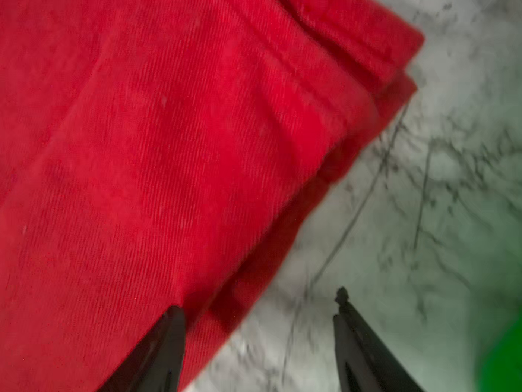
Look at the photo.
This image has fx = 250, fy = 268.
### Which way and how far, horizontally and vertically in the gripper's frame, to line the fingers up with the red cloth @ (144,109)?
4.9 cm to the left / 6.6 cm up

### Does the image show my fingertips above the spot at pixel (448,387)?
yes

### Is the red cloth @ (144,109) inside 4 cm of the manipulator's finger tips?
no

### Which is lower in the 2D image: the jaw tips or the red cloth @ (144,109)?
the jaw tips

